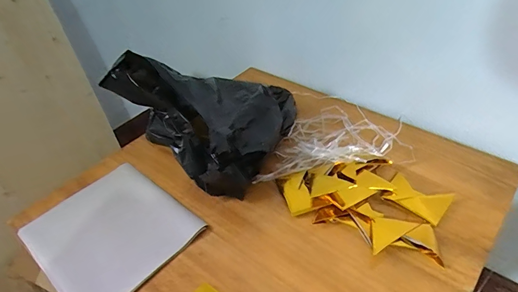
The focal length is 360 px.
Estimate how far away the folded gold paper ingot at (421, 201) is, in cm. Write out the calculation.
Edge pixels: (390, 180), (446, 211)
Real size ≈ 10.9 cm
Size in pixels = √((446 − 390)² + (211 − 180)²) = 64 px
Distance = focal length × real size / size in pixels = 360 × 10.9 / 64 = 61.3 cm
